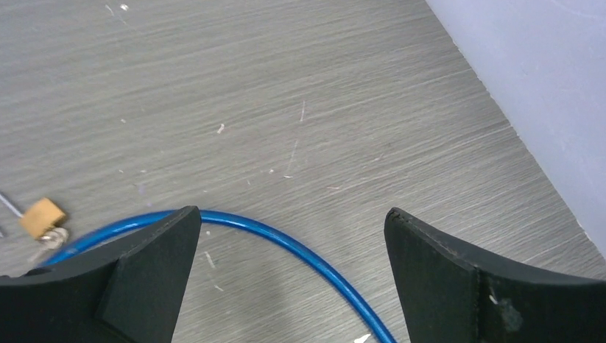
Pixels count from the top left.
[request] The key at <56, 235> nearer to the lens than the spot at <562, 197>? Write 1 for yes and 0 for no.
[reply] 1
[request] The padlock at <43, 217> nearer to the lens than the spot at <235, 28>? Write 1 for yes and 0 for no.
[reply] 1
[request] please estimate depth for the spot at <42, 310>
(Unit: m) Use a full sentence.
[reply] The spot at <42, 310> is at a depth of 0.056 meters.
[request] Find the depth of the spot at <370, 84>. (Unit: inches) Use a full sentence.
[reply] Relative to the camera, the spot at <370, 84> sits at a depth of 15.1 inches.
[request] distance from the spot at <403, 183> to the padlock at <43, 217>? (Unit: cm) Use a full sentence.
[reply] distance from the spot at <403, 183> to the padlock at <43, 217> is roughly 34.2 centimeters
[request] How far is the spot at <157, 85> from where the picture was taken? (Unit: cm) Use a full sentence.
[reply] Along the camera's viewing axis, the spot at <157, 85> is 34.9 centimeters out.
